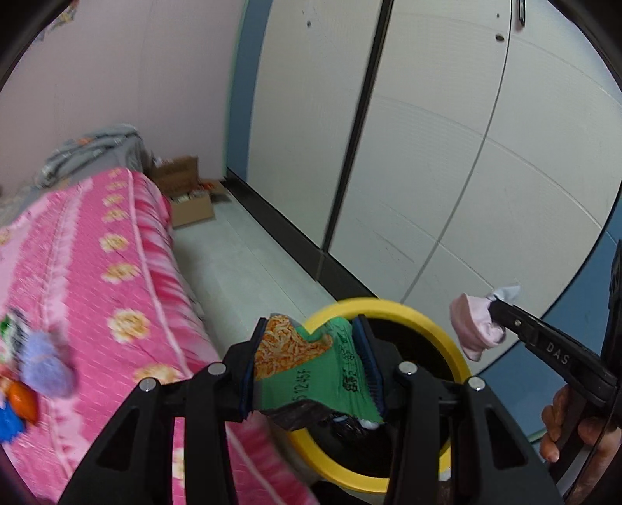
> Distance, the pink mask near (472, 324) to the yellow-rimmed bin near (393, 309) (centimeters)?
~19.6 cm
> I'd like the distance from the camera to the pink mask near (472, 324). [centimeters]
~15.0 cm
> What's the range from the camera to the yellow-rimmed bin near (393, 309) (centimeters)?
~34.5 cm
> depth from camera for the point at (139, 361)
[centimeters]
~17.7 cm
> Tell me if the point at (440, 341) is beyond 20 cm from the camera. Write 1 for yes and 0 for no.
1
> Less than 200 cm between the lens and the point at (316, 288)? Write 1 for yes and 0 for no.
1
